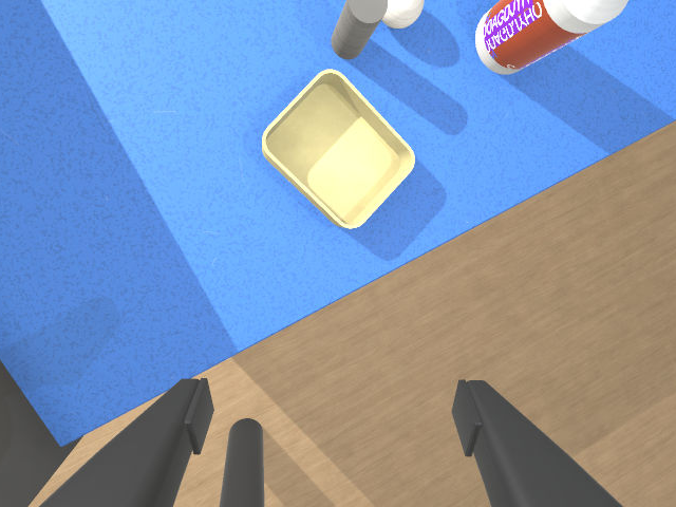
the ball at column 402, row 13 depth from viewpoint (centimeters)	34.1
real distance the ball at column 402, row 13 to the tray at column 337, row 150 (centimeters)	13.0
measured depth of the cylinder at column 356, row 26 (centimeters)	30.8
